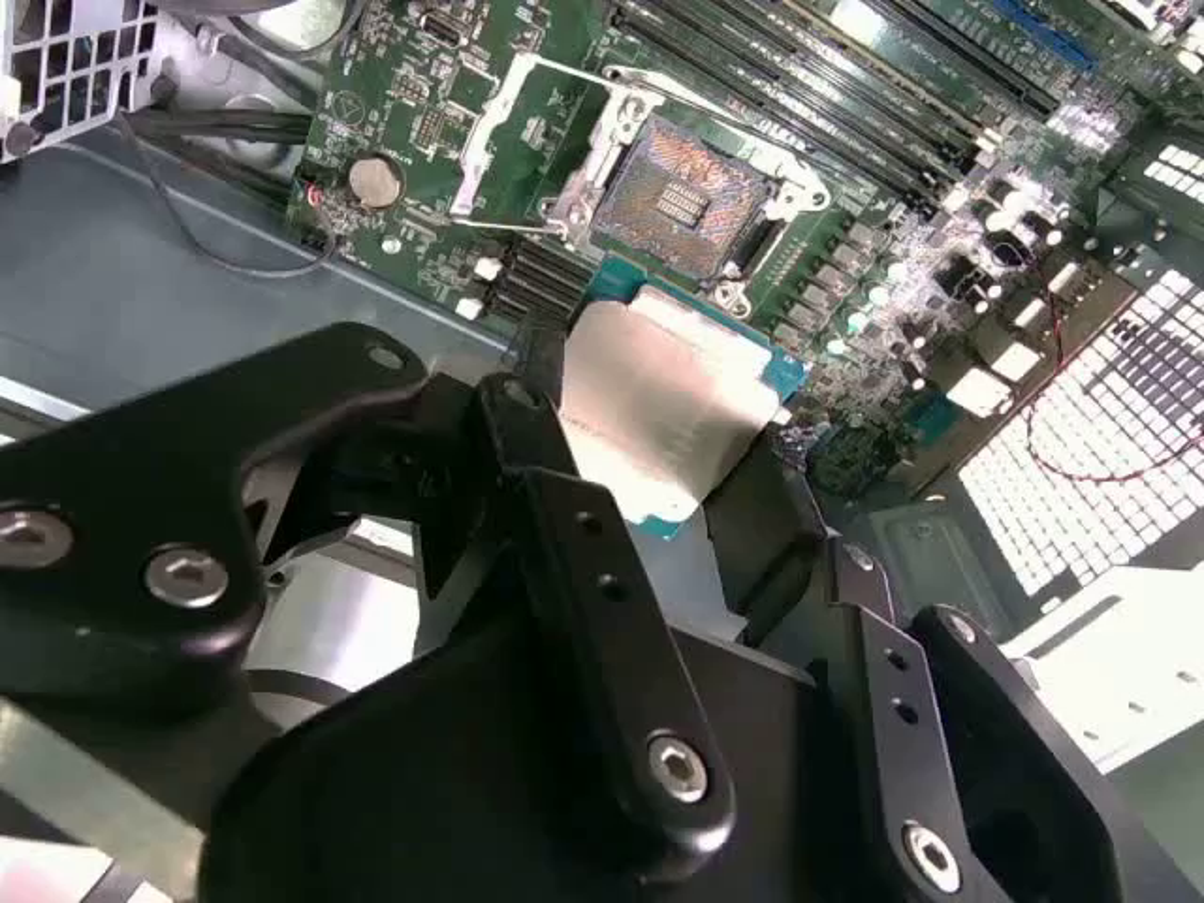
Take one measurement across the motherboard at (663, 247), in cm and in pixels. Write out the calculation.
Physical span ≈ 31.1 cm
Edge pixels: (343, 247), (1090, 247)
Apparent span = 1090 - 343 = 747 px
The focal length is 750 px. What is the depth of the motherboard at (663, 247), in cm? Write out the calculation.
Distance = focal length · physical span / apparent span = 750 · 31.1 / 747 = 31.2 cm
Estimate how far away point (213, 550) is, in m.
0.065
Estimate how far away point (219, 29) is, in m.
0.281
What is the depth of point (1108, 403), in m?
0.279
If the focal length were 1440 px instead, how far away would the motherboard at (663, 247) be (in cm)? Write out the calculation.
Distance = focal length · physical span / apparent span = 1440 · 31.1 / 747 = 60.0 cm
